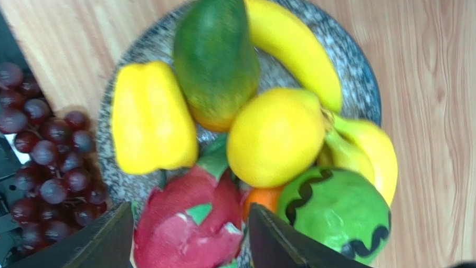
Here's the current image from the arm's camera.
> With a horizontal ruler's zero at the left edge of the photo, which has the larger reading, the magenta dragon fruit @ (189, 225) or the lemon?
the lemon
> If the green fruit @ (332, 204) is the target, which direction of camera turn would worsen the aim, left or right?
left
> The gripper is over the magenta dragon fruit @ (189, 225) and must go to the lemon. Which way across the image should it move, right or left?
right
